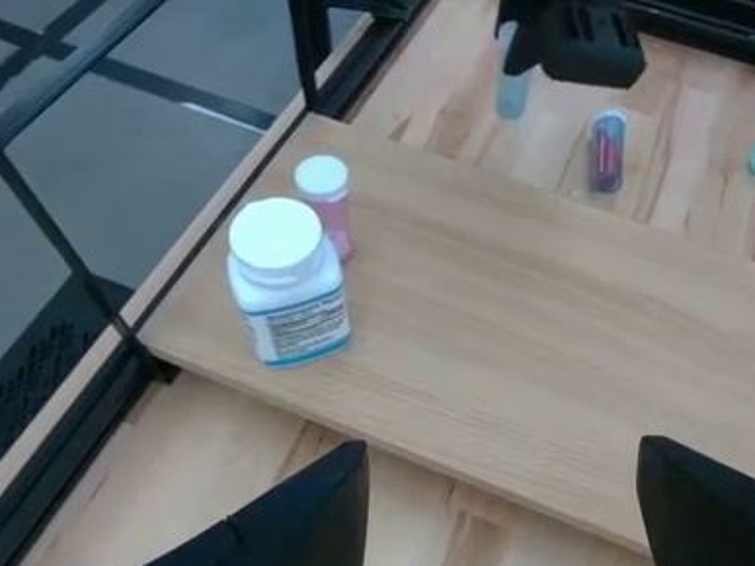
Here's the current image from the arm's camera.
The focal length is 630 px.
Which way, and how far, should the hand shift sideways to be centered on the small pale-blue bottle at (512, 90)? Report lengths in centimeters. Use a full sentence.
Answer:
The lateral offset of the small pale-blue bottle at (512, 90) from the gripper fingertips is 4 cm right.
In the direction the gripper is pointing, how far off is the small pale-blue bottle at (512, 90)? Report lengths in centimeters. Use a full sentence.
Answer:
Along where the gripper points, the separation between its tips and the small pale-blue bottle at (512, 90) is 41 cm.
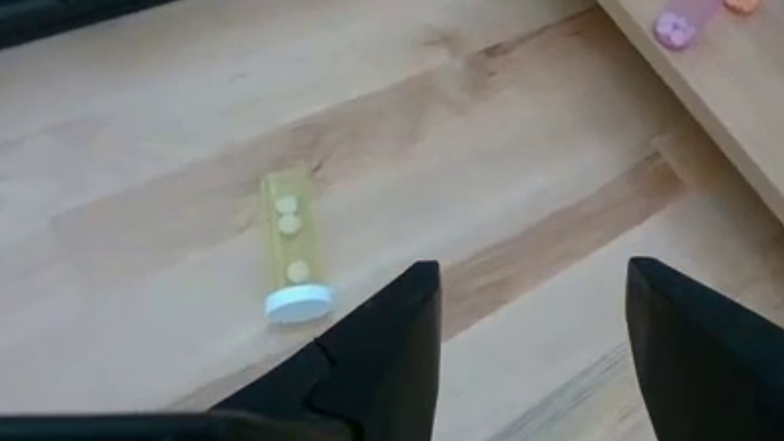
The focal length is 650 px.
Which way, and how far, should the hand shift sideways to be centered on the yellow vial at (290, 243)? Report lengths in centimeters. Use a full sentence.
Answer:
The lateral offset of the yellow vial at (290, 243) from the gripper fingertips is 9 cm left.
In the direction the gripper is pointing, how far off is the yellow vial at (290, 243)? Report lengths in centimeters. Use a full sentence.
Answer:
Along where the gripper points, the separation between its tips and the yellow vial at (290, 243) is 16 cm.
